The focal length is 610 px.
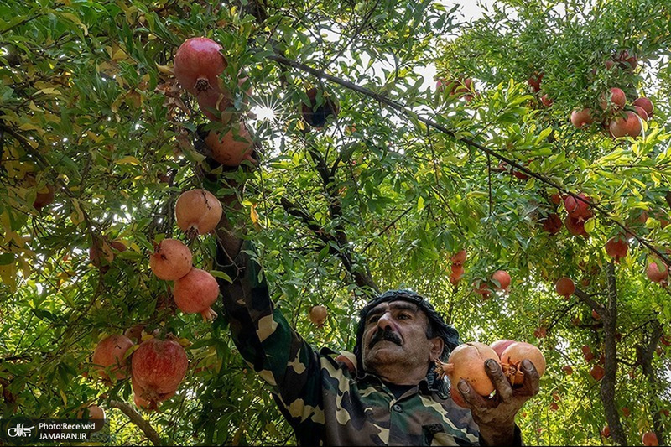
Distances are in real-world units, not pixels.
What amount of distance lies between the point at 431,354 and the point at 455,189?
740mm

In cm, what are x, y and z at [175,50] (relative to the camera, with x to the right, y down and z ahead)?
(-54, -58, 204)

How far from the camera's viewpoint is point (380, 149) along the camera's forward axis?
7.50 ft

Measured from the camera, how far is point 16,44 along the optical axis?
1.63m

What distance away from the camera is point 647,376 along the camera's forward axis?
4.70 m

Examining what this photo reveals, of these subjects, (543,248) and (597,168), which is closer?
(597,168)

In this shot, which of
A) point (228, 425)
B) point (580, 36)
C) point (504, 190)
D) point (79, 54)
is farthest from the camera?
point (580, 36)

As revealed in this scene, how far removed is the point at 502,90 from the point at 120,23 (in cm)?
174

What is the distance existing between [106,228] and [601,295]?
400 cm

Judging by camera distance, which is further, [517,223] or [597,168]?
[517,223]

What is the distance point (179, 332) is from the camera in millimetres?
2541

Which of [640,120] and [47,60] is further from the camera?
[640,120]

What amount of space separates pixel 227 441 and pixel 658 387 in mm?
3703

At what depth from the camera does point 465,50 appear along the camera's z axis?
4.95 metres

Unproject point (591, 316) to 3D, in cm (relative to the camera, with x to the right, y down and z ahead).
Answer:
(224, 82, 530)

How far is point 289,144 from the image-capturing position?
8.80 feet

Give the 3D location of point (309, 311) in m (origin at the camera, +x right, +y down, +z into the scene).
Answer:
(-0.12, 0.42, 2.92)

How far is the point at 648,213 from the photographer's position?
3213 mm

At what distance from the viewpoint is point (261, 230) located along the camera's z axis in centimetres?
205

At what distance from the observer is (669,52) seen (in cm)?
404

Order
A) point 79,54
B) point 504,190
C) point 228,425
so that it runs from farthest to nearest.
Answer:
point 504,190 > point 228,425 > point 79,54

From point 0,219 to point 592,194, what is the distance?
2160 mm

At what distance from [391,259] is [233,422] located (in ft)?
5.69
